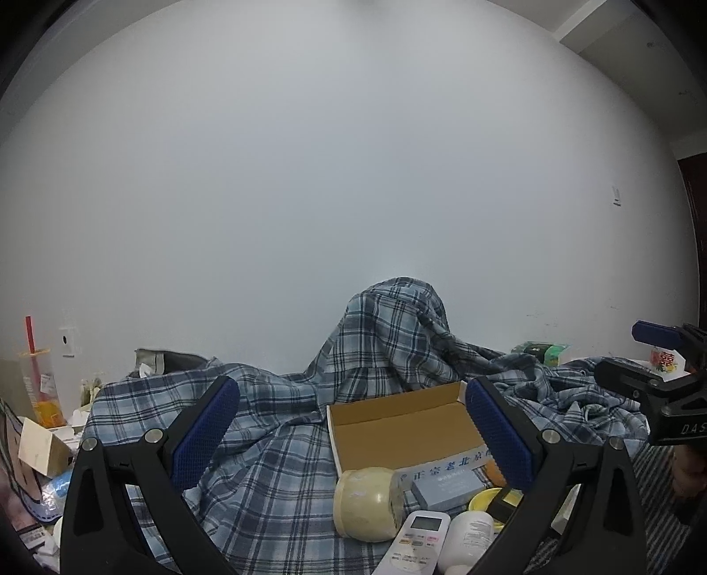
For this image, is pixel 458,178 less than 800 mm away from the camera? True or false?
true
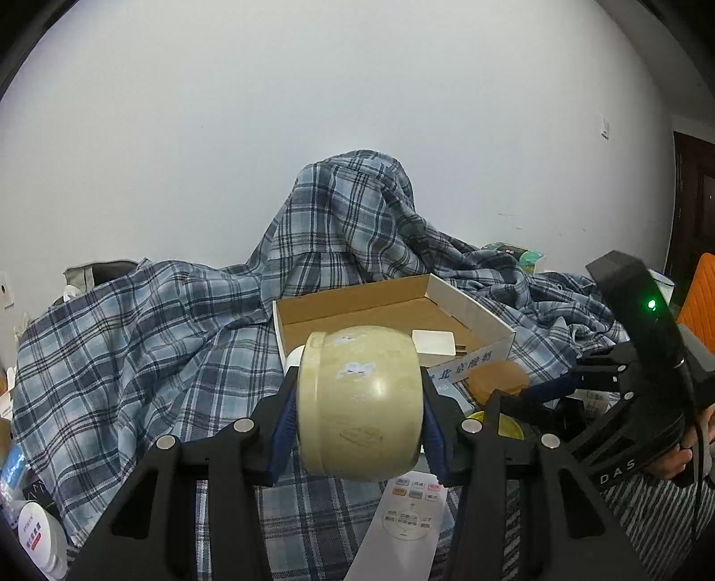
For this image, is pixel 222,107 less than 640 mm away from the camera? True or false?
true
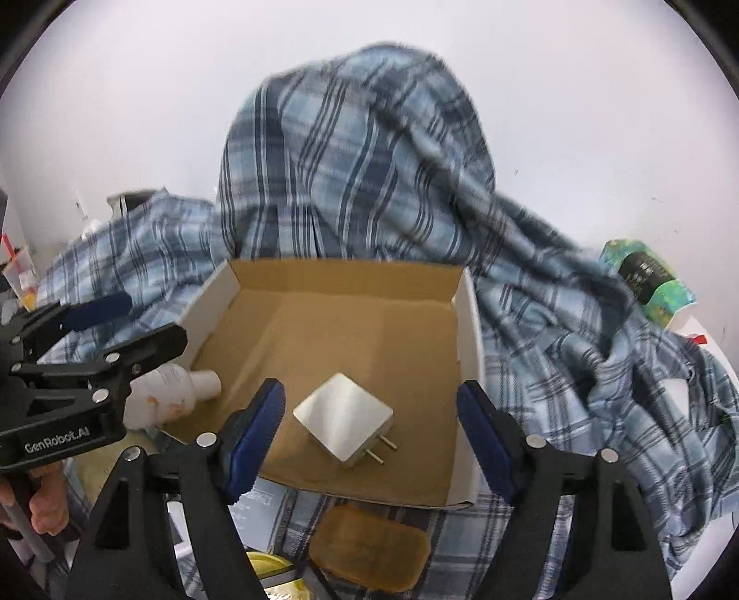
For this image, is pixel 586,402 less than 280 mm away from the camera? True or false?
true
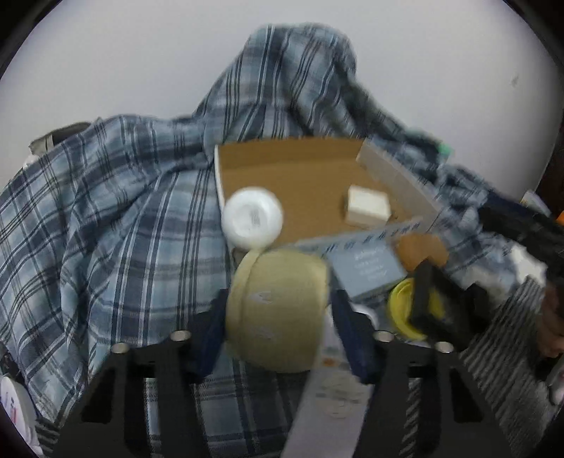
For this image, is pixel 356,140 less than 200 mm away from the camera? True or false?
false
